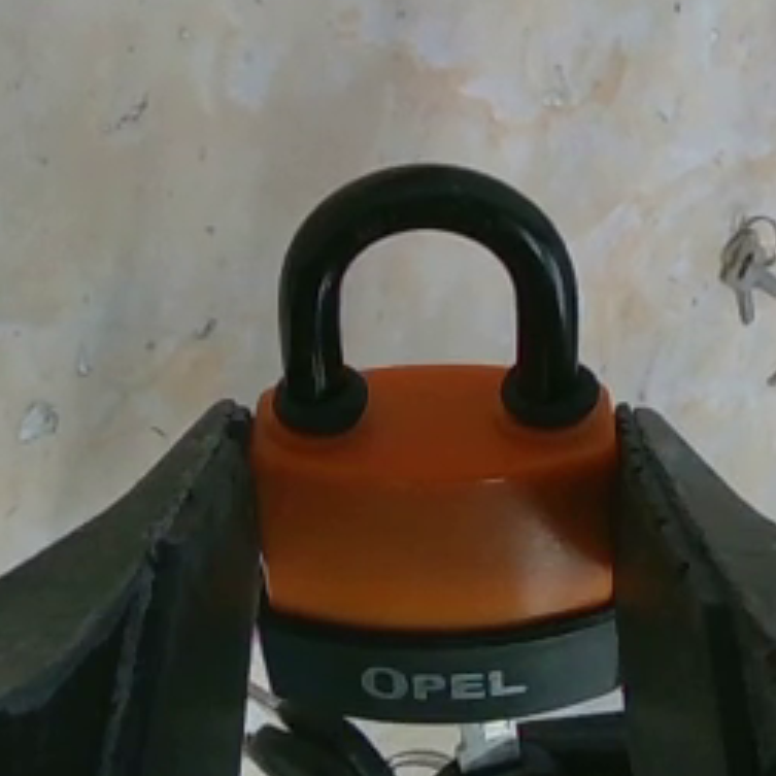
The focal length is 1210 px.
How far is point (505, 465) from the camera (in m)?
0.129
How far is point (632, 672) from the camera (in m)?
0.127
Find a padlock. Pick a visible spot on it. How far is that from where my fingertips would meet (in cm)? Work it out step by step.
Where the fingertips would meet: pixel (441, 436), depth ≈ 14.9 cm
Padlock: pixel (434, 496), depth ≈ 12.8 cm
Forward = object depth - fingertip depth = 12.8 - 14.9 = -2.1 cm
Right of the fingertips ≈ -0.1 cm
Down from the fingertips ≈ 0.4 cm
Total distance = √(forward² + right² + down²) = √((-2.1)² + (-0.1)² + 0.4²) = 2.1 cm
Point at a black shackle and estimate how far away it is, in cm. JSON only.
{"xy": [551, 388], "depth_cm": 13.2}
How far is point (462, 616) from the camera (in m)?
0.136
